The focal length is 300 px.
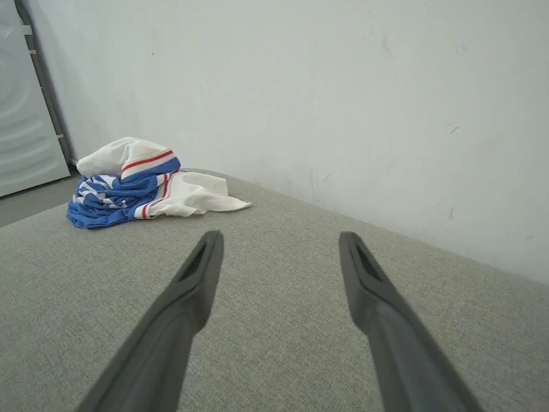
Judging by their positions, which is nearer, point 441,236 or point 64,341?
point 64,341

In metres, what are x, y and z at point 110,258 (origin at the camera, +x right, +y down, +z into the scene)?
(-0.181, 0.058, 0.338)

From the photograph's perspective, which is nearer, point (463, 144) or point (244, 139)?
point (463, 144)

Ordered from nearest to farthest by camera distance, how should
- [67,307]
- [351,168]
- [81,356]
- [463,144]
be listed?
[81,356] < [67,307] < [463,144] < [351,168]

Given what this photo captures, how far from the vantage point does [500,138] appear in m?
0.381

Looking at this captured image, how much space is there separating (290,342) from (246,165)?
1.780ft

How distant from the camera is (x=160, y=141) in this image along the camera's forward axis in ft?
3.093

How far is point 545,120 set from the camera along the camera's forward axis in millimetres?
344

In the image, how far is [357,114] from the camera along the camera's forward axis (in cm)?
50.1

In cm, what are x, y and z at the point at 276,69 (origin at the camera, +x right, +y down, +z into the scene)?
(0.3, -26.1, 57.3)

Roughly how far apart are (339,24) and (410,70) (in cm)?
13.6

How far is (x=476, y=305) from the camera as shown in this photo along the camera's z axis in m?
0.277

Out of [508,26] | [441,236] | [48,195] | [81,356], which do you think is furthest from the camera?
[48,195]

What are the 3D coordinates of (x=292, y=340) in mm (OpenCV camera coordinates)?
(14, 105, 238)

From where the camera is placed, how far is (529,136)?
14.19 inches

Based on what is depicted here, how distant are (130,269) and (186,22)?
0.604 metres

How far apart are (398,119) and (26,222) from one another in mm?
580

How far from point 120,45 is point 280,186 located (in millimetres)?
655

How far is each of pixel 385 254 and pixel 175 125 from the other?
714mm

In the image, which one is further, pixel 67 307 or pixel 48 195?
pixel 48 195

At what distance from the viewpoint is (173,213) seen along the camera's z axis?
0.408 meters

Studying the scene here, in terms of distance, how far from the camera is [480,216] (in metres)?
0.434

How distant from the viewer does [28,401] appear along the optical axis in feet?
0.695
